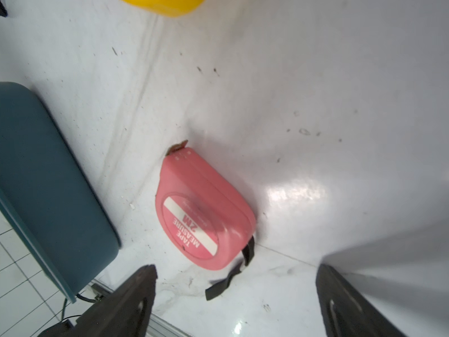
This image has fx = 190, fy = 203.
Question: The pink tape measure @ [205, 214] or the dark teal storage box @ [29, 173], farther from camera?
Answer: the dark teal storage box

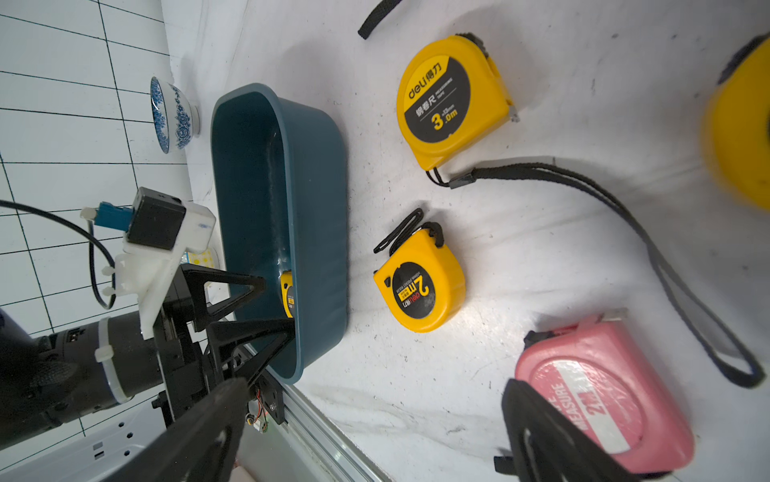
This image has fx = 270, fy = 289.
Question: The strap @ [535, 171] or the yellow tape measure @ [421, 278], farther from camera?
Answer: the yellow tape measure

